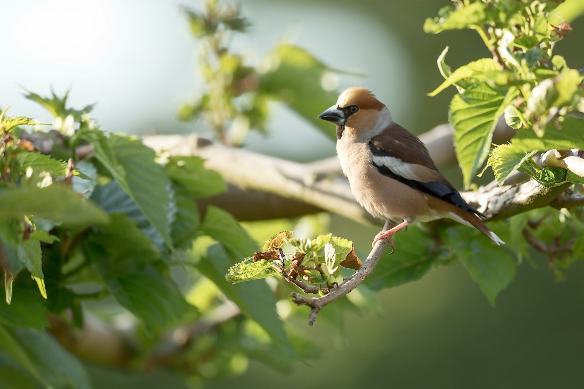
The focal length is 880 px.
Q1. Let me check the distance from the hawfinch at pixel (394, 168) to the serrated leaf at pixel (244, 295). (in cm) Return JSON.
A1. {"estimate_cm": 16.2}

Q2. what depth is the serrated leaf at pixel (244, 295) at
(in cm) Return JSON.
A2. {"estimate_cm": 55.9}

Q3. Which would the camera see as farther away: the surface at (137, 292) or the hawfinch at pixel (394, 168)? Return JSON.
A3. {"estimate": "hawfinch at pixel (394, 168)"}

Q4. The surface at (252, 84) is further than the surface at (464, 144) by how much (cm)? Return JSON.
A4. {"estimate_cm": 35.2}

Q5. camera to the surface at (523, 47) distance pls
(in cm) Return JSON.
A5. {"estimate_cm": 45.0}

